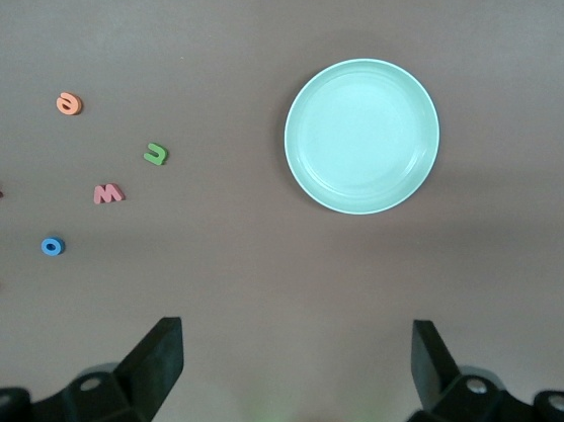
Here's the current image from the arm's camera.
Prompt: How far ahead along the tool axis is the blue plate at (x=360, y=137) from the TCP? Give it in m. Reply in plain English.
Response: Along the tool axis, the blue plate at (x=360, y=137) sits beyond the tool tip by 0.36 m.

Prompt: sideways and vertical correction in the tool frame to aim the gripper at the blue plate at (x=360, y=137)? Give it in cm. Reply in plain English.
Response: The alignment correction needed for the blue plate at (x=360, y=137) in gripper coordinates is 6 cm to the right and 8 cm up.

